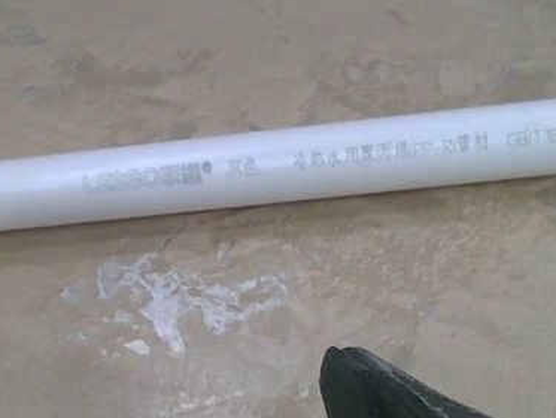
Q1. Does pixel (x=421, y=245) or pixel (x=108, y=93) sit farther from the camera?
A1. Pixel (x=108, y=93).

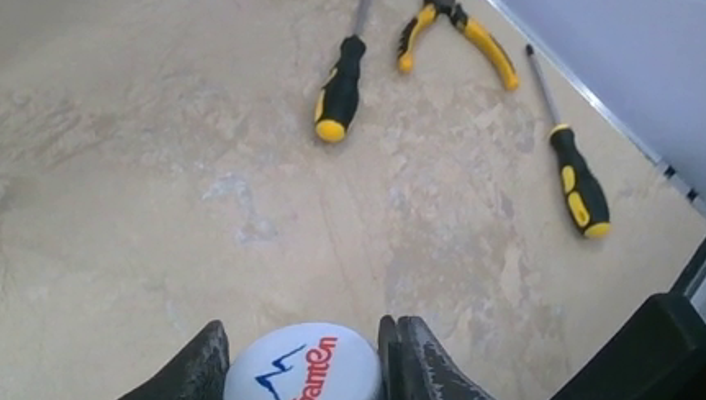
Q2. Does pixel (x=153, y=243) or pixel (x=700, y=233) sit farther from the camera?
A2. Pixel (x=700, y=233).

